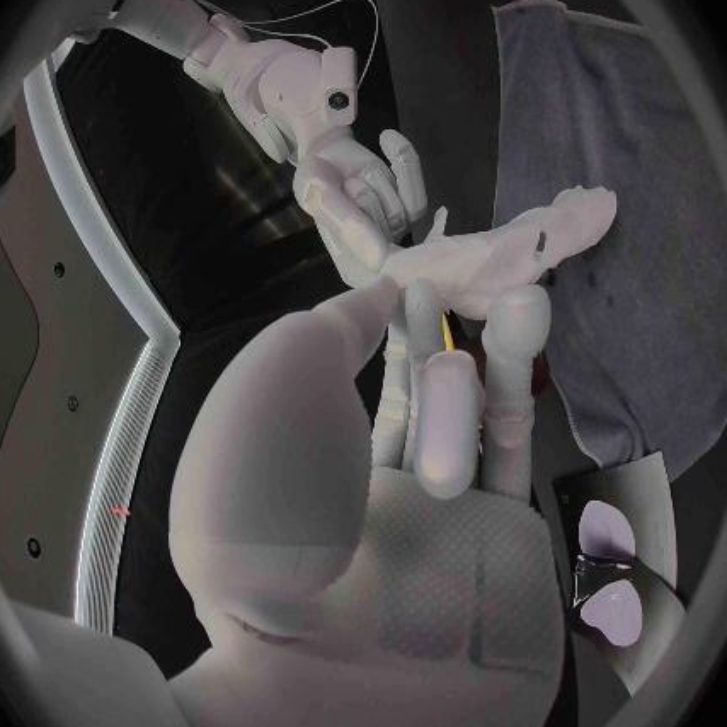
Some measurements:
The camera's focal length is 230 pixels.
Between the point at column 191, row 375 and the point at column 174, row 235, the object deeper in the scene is the point at column 191, row 375.
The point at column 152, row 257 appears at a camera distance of 88.5cm.
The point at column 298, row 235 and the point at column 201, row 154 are 53.3cm apart.
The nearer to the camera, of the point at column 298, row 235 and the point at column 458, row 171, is the point at column 458, row 171.
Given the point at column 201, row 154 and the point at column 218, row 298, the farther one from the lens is the point at column 218, row 298.
